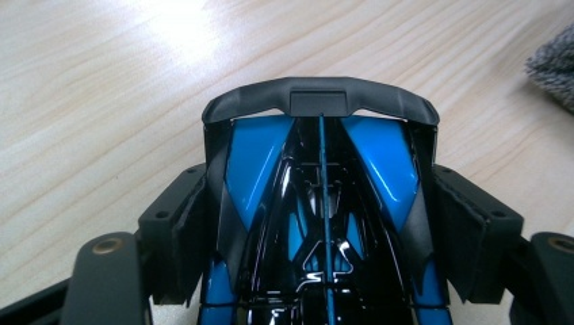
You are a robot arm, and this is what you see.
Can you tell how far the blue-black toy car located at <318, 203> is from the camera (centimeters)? About 7.2 cm.
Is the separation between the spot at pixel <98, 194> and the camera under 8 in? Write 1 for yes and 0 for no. 1
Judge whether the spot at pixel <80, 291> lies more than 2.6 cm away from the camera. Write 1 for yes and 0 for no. 1
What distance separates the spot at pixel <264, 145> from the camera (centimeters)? About 7.8 cm.
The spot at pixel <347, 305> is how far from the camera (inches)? About 2.4 in.
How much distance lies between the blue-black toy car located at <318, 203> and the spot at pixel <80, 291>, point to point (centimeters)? About 5.0 cm.
